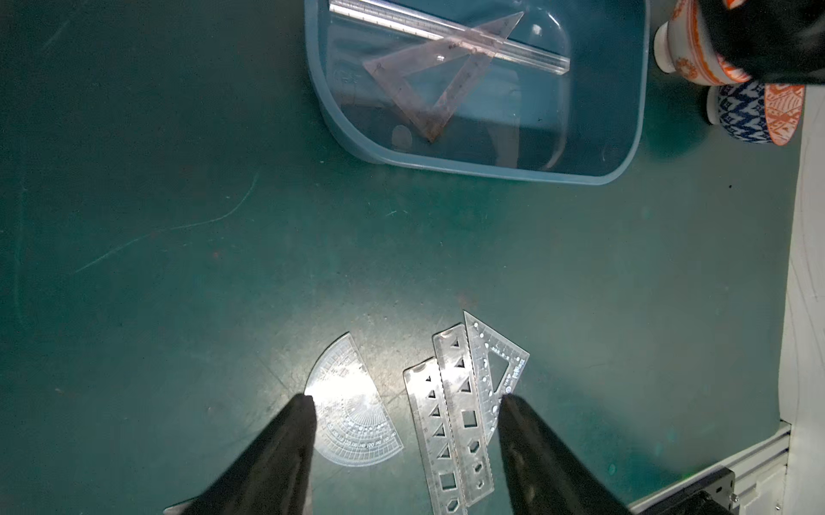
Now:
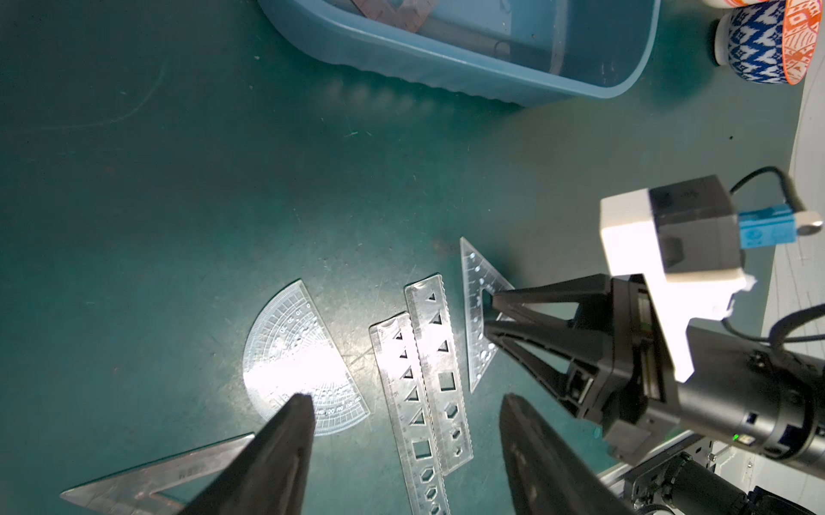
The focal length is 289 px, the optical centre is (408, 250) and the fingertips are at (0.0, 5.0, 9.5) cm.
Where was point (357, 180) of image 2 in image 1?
[395, 249]
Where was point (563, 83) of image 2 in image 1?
[564, 179]
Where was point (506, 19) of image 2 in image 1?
[516, 110]
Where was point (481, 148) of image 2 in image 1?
[497, 216]
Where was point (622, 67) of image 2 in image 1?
[617, 153]
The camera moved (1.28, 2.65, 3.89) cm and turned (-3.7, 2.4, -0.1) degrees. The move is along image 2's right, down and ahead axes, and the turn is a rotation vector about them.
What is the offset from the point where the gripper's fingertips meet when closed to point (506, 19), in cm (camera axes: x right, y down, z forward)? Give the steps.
In image 1: (516, 110)
Lens distortion: small
Corrected for the turn = (516, 110) rotated by (3.7, -2.4, 0.1) degrees = (506, 89)
Parallax in y = 89 - 19 = 70 px
Pixels from centre = 89 - 250 = -161 px
Depth = (focal length · move down - pixels from centre · move ahead) / parallax = (289 · 2.65 - (-161) · 3.89) / 70 = (765.85 - (-626.29)) / 70 = 1392.14 / 70 = 19.9 cm
Right of the camera ≈ 6.8 cm
Down from the camera ≈ -14.9 cm
From the fingertips = (right, down, depth) - fingertips = (6.8, -14.9, 19.9) - (0.0, 5.0, 9.5) = (6.8, -19.9, 10.4) cm
Between the fingers? no
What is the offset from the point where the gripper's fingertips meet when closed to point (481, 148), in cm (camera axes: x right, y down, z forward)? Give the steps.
In image 1: (497, 216)
Lens distortion: small, but non-square pixels can throw off triangulation
Depth ≈ 21.7 cm
Right of the camera ≈ 5.5 cm
Down from the camera ≈ -7.2 cm
From the fingertips = (right, down, depth) - fingertips = (5.5, -7.2, 21.7) - (0.0, 5.0, 9.5) = (5.5, -12.2, 12.2) cm
Between the fingers? no
